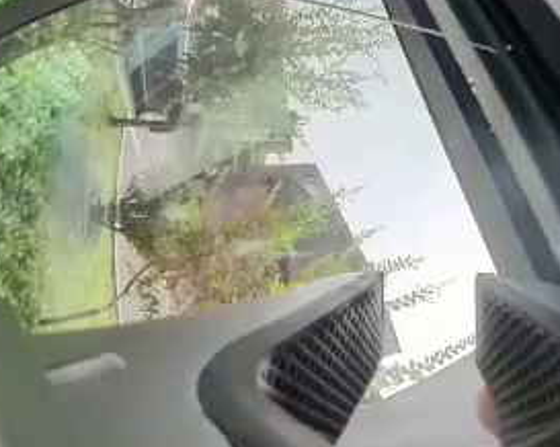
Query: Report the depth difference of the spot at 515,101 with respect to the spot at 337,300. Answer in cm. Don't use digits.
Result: five centimetres
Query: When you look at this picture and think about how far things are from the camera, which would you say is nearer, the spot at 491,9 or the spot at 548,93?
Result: the spot at 548,93
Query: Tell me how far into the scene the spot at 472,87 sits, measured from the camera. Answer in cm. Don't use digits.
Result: eighteen centimetres
